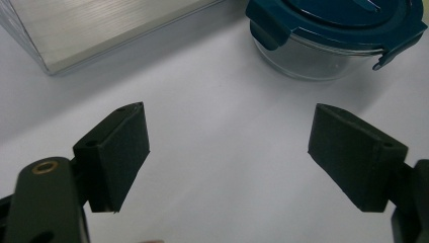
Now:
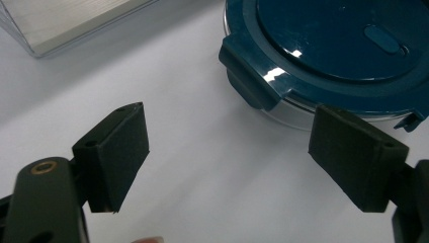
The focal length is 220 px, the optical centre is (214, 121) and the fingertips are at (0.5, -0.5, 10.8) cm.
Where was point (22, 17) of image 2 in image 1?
[40, 38]
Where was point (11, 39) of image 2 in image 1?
[29, 57]
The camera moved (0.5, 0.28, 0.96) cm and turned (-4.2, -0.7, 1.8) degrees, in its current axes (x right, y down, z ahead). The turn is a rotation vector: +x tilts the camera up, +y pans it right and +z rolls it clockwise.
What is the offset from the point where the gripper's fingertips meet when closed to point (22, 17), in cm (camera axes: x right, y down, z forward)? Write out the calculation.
Match in image 1: (40, 38)
Lens distortion: small
Corrected for the turn = (40, 38) rotated by (4.2, 0.7, -1.8) degrees = (36, 26)
Parallax in x = 36 − 22 = 14 px
Pixels from centre = 36 − 214 = -178 px
Depth = (focal length × move right − pixels from centre × move ahead) / parallax = (220 × 0.5 − (-178) × 0.96) / 14 = (110 − (-170.88)) / 14 = 280.88 / 14 = 20.1 cm
Right of the camera ≈ -17.7 cm
Down from the camera ≈ -9.6 cm
From the fingertips = (right, down, depth) − fingertips = (-17.7, -9.6, 20.1) − (0.5, -0.5, 10.8) = (-18.2, -9.1, 9.3) cm
If I closed now, would that point be between the fingertips? no
